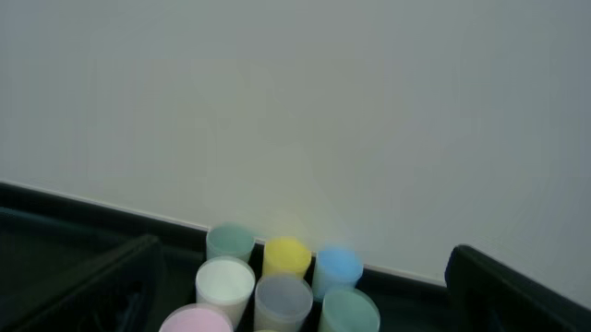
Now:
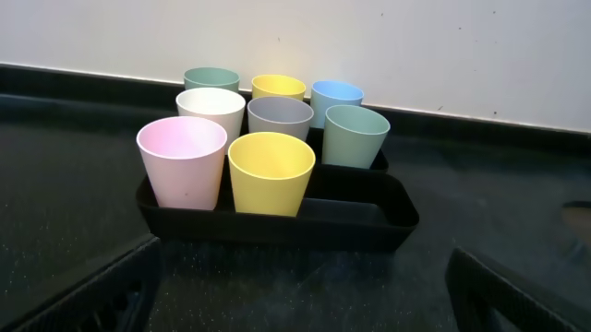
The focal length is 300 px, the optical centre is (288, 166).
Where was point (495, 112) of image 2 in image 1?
hidden
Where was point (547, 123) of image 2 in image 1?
hidden
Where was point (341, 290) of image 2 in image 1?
out of view
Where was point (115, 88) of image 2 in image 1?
[144, 231]
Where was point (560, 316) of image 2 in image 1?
on the gripper
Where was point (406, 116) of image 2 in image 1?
[403, 286]
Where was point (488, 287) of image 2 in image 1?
on the gripper
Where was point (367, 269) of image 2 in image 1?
out of view
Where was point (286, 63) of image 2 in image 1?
[296, 230]
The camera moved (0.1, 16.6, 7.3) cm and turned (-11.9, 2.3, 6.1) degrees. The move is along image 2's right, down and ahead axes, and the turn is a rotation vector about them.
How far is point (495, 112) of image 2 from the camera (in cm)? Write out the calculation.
Same point in image 1: hidden, so can't triangulate
Depth ~ 52.4 cm
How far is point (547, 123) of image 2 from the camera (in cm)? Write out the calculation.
Same point in image 1: hidden, so can't triangulate
Depth ~ 53.8 cm
